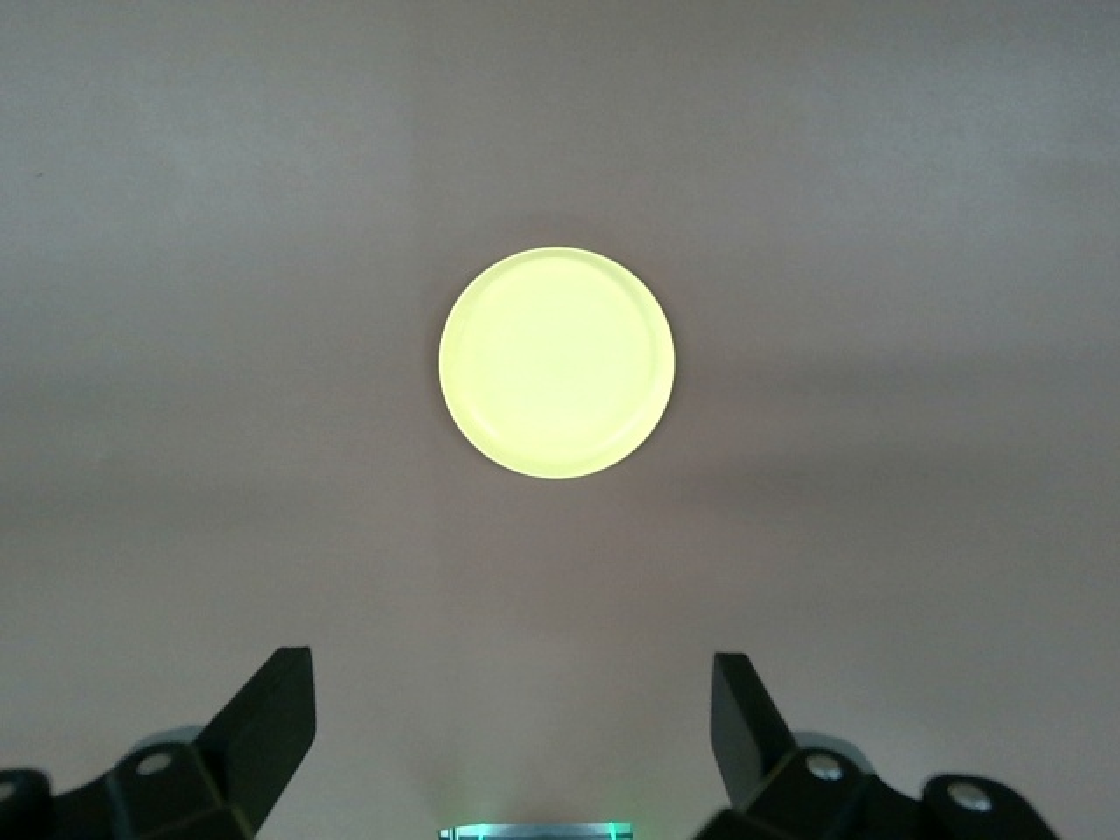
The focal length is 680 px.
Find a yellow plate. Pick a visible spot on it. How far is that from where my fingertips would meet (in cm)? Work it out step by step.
Where the fingertips would meet: pixel (519, 669), depth ≈ 16.4 cm
Yellow plate: pixel (557, 340), depth ≈ 54.4 cm
Ahead = object depth − fingertip depth = 54.4 − 16.4 = 38.0 cm
Right of the fingertips ≈ 0.5 cm
Down from the fingertips ≈ -12.6 cm
Straight-line distance = √(ahead² + right² + down²) = √(38.0² + 0.5² + (-12.6)²) = 40.0 cm
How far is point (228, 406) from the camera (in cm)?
55.5
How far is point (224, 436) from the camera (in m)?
0.561
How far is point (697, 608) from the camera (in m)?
0.611
